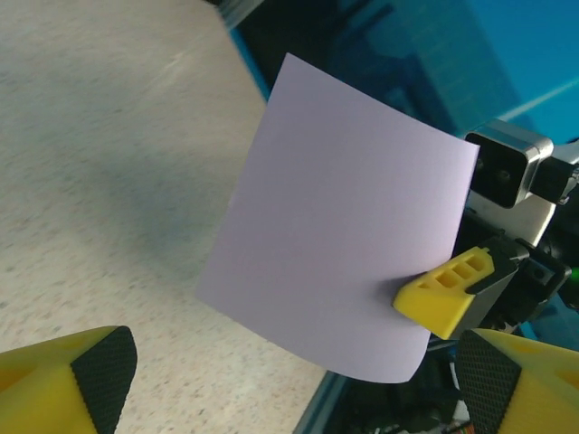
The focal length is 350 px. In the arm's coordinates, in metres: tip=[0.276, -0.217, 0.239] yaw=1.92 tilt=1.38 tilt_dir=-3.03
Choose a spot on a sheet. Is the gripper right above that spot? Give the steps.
Sheet: pixel (335, 217)
Where the gripper would land: below the picture
Gap right in the picture ≈ 0.045 m
Gap up in the picture ≈ 0.091 m
Picture right, in the arm's axes = (cos(yaw), sin(yaw)) = (cos(1.92), sin(1.92)) = (-0.342, 0.940)
Picture up, in the arm's axes = (-sin(yaw), cos(yaw)) = (-0.940, -0.342)
Move = gap right × picture right + gap up × picture up = 0.045 × (-0.342, 0.940) + 0.091 × (-0.940, -0.342) = (-0.101, 0.011) m
New position = tip + move = (0.276, -0.217) + (-0.101, 0.011) = (0.175, -0.206) m
Length of the move = √((-0.101)² + 0.011²) = 0.102 m
Lined up (within 0.02 m)? 0.102 ≥ 0.02, so no
